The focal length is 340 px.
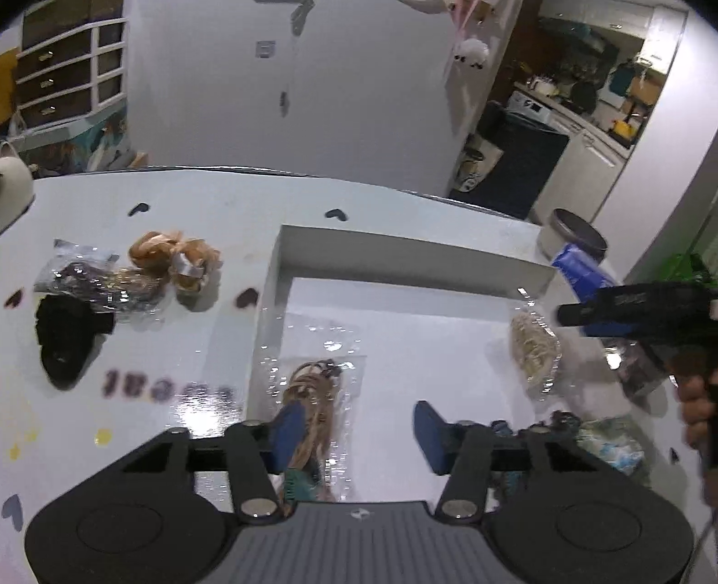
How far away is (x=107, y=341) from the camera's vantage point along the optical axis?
235 mm

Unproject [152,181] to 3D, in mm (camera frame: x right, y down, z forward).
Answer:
(-301, -170, 416)

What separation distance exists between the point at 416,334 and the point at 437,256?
0.086 meters

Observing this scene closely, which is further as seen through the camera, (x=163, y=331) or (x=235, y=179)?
(x=235, y=179)

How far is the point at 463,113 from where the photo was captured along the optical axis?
3.138 feet

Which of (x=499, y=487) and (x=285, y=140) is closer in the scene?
(x=499, y=487)

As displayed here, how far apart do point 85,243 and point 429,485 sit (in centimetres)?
44.1

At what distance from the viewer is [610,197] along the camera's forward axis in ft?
4.786

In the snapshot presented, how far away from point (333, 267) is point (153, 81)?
40.65 inches

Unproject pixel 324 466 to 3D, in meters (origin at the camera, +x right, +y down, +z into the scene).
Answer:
(-0.023, 0.114, 0.201)

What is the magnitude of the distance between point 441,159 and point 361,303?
3.068ft

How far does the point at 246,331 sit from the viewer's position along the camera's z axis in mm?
276

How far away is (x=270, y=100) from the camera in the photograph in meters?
0.911

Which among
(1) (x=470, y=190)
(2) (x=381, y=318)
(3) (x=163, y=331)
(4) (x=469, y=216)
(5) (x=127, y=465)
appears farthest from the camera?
(1) (x=470, y=190)

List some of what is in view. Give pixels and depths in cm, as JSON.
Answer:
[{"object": "cloth", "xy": [68, 339], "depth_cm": 20.2}, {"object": "table", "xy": [214, 215], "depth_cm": 37.9}, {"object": "shallow box", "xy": [408, 256], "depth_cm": 33.7}, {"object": "foil packet", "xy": [81, 279], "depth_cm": 23.8}, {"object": "hair bun", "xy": [175, 261], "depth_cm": 27.0}]

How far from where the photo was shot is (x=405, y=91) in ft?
2.980

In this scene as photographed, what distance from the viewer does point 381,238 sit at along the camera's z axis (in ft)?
1.056

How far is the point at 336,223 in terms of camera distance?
1.341ft
